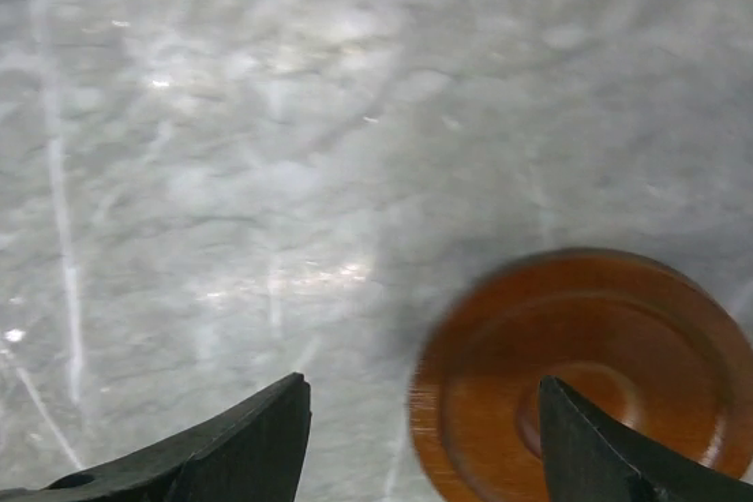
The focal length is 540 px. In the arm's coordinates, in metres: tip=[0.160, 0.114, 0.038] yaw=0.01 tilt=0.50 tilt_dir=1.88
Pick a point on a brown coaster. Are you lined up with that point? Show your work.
Brown coaster: pixel (609, 321)
Going straight down, the gripper lands at: (438, 345)
Offset right in the image: about 0.051 m
Offset up in the image: about 0.011 m
Image right, in the arm's axes = (cos(yaw), sin(yaw)) = (cos(0.01), sin(0.01)) = (1.000, 0.010)
Image up, in the arm's axes = (-sin(yaw), cos(yaw)) = (-0.010, 1.000)
Move = offset right * image right + offset up * image up = 0.051 * (1.000, 0.010) + 0.011 * (-0.010, 1.000) = (0.051, 0.012) m
Target = tip + move = (0.160, 0.114) + (0.051, 0.012) = (0.211, 0.126) m
Distance to move = sqrt(0.051^2 + 0.012^2) = 0.052 m
Lined up (within 0.02 m)? 0.052 >= 0.02, so no
